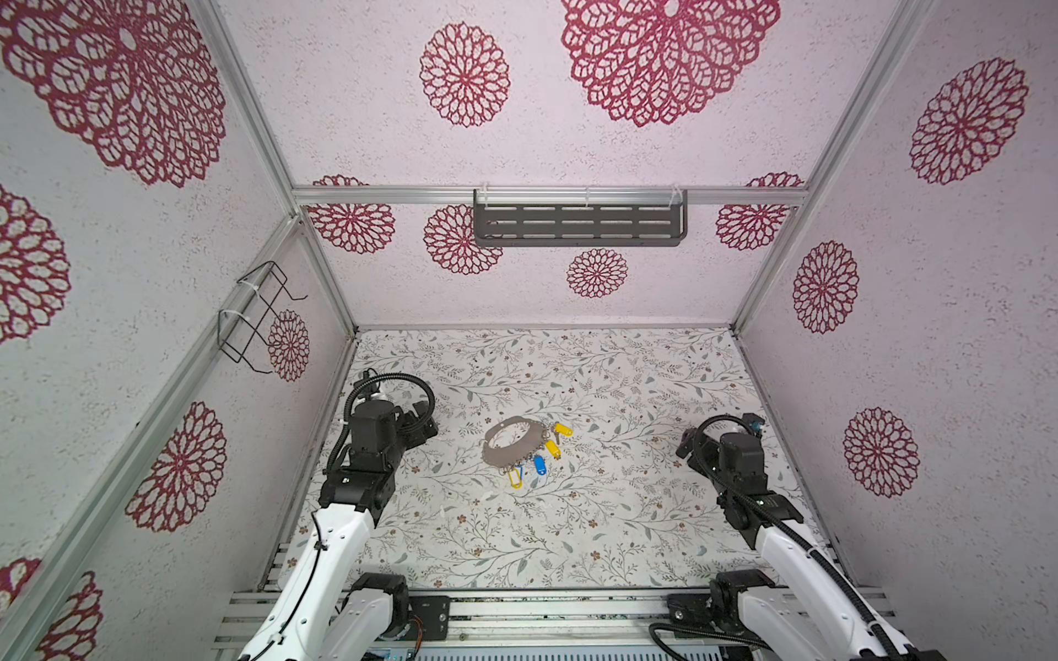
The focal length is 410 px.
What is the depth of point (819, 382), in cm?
95.6
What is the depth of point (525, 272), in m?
1.14
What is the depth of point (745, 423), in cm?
72.9
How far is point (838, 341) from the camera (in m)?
0.90
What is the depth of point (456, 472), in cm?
94.8
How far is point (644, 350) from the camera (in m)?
1.19
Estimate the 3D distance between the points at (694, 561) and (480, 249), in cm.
87.8
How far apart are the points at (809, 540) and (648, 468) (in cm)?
41.9
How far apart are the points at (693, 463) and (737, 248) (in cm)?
63.6
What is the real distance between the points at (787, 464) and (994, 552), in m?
0.37
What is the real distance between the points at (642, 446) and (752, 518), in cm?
40.8
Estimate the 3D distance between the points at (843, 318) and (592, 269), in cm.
58.8
